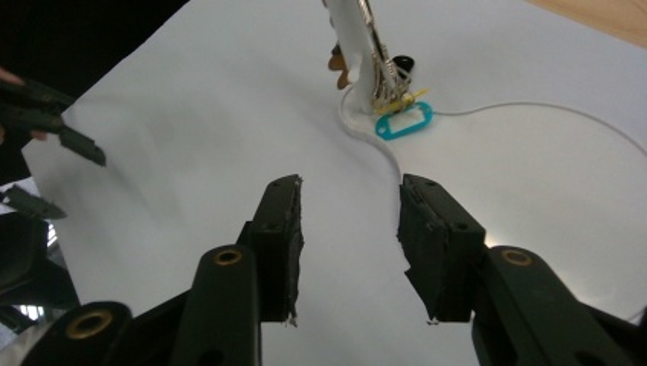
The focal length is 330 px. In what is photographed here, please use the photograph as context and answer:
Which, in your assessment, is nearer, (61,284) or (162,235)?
(162,235)

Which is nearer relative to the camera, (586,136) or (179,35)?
(586,136)

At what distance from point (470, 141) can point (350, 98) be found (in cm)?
11.0

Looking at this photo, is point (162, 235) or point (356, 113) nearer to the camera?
point (356, 113)

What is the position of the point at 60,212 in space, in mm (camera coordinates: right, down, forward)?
(-215, 25, 270)

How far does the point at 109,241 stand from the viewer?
13.45 inches

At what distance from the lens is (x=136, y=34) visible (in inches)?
19.26

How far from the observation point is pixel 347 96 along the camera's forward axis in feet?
1.000

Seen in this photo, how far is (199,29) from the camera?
422 millimetres

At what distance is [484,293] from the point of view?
2.77 inches

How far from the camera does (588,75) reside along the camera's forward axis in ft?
0.847

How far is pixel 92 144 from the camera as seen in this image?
27.8 cm

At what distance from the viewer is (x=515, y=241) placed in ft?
0.729

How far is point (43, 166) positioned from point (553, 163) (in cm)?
55.1

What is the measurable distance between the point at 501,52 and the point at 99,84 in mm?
482

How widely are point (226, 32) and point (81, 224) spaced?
277 millimetres

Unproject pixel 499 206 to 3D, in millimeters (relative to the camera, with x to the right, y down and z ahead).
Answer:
(125, 17, 234)
